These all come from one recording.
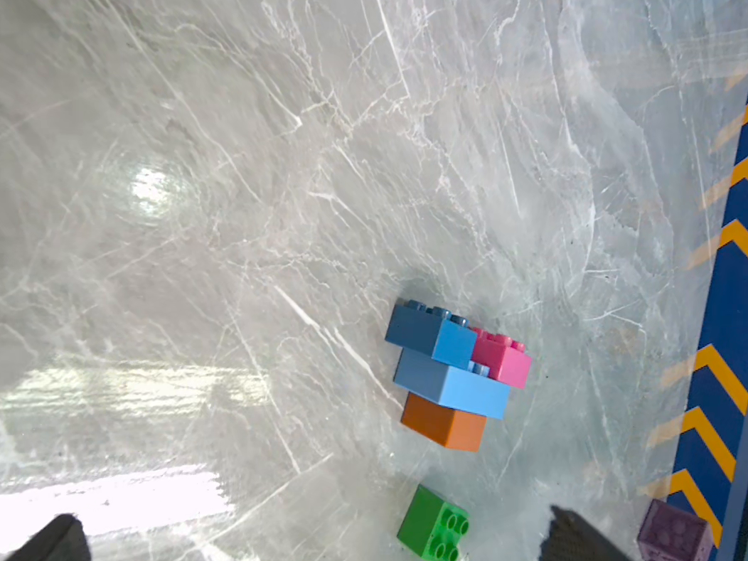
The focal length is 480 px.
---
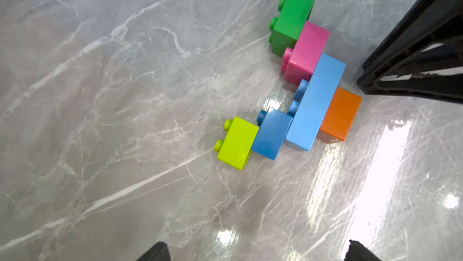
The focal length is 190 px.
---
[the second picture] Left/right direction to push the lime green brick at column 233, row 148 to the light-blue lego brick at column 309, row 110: right.
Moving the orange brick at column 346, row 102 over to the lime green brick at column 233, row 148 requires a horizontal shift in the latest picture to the left.
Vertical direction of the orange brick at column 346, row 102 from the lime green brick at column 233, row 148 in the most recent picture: up
